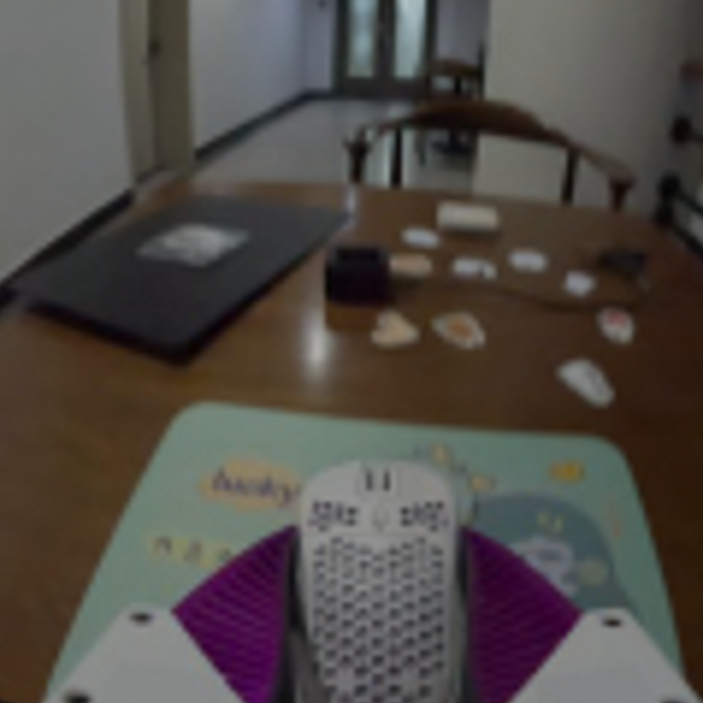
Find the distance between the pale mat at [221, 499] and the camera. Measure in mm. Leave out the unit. 247
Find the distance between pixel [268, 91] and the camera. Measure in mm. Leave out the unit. 5066
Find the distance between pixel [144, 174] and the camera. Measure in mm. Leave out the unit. 3387
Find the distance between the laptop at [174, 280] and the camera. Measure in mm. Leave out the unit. 417
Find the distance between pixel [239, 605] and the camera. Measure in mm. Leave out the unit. 103
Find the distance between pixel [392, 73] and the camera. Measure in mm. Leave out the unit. 6043
